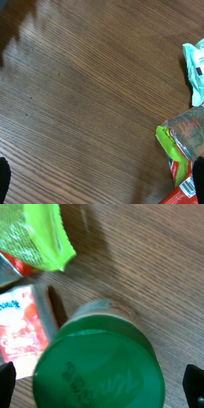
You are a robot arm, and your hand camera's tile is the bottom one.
The left/right gap between the gripper fingers and the pink tissue pack at <16, 331> measures 6.6 centimeters left.
The pink tissue pack at <16, 331> lies at roughly 14.5 centimeters from the camera.
